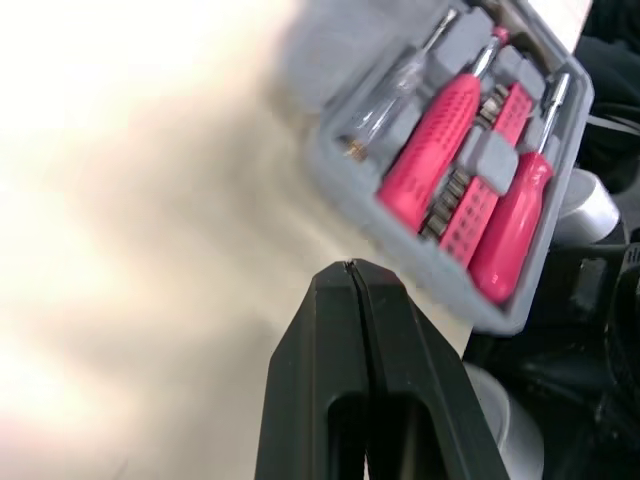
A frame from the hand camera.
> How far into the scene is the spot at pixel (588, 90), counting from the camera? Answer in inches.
The camera is 8.8 inches from the spot at pixel (588, 90).
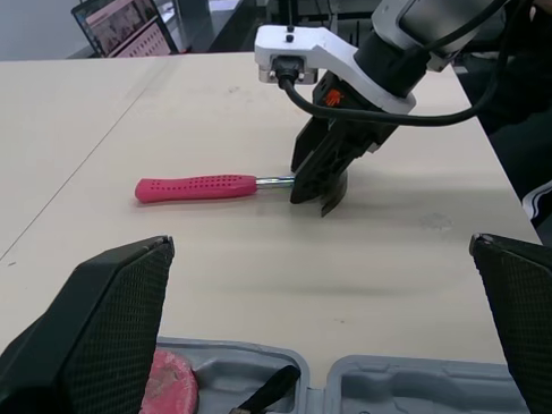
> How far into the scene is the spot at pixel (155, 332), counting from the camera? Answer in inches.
The camera is 3.6 inches from the spot at pixel (155, 332).
